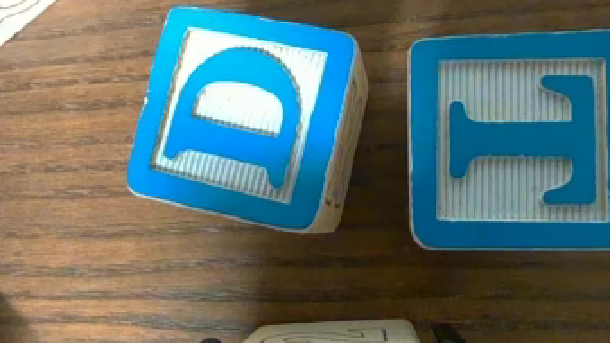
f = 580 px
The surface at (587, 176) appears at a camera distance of 3.1 in.
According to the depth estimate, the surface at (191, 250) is 4.6 in from the camera.
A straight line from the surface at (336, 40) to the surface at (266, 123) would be 0.6 in long.
